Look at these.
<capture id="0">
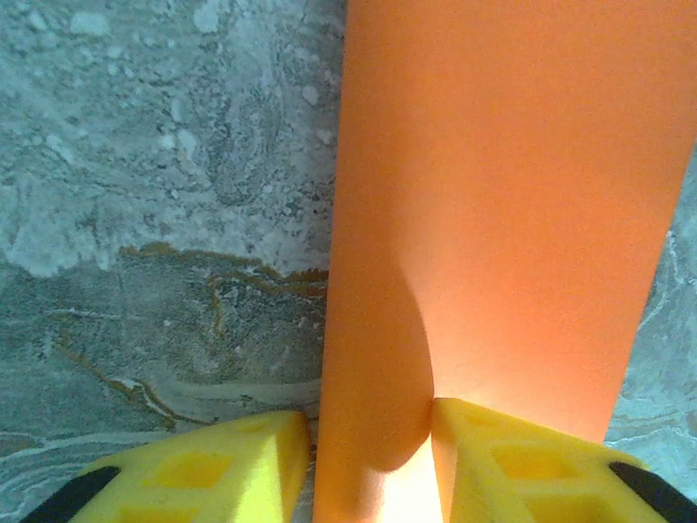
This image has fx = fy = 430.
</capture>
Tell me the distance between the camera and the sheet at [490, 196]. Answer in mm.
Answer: Its depth is about 82 mm.
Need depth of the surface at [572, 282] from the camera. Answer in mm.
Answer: Its depth is about 99 mm.
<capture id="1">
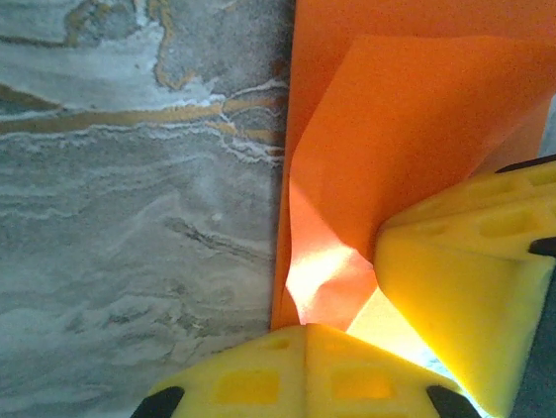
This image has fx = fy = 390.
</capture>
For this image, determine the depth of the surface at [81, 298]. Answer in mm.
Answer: It's 64 mm away.
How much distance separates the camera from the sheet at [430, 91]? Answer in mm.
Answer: 83 mm.
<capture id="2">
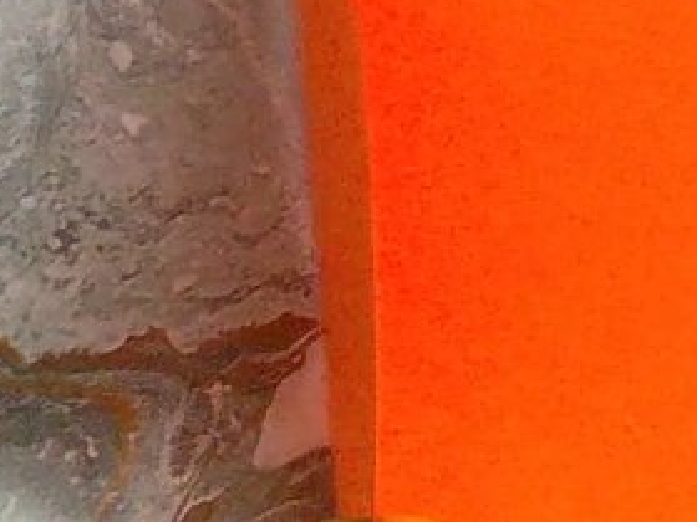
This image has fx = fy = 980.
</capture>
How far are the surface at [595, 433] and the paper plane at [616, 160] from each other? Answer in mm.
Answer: Around 28 mm, point to point.
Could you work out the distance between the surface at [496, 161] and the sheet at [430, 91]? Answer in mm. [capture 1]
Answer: ~40 mm
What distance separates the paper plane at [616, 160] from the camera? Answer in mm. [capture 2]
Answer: Its depth is about 85 mm.
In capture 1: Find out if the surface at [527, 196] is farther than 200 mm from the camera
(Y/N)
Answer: N
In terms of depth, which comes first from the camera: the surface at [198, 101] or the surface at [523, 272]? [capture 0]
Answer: That would be the surface at [198, 101].
